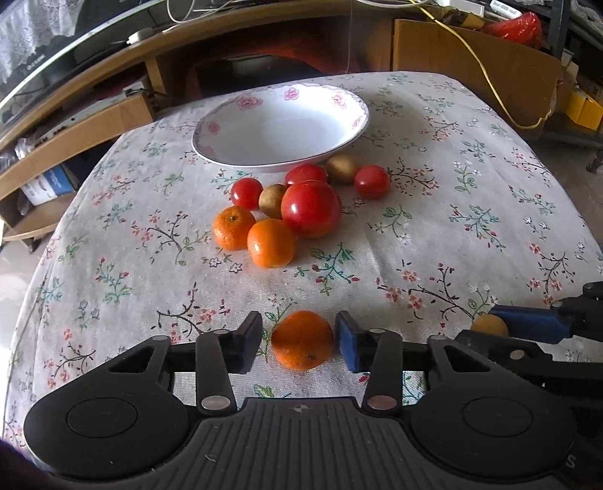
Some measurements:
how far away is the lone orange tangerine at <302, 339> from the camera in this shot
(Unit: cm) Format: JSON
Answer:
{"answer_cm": 12.6}
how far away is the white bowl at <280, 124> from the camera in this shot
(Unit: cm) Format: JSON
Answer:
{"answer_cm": 29.0}
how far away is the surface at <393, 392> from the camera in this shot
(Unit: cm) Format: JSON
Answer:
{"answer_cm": 6.4}
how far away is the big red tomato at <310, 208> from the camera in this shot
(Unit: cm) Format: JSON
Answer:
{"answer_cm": 17.8}
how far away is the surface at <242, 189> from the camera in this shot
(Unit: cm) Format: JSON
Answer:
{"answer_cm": 21.0}
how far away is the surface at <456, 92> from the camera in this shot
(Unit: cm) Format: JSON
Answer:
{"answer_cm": 31.3}
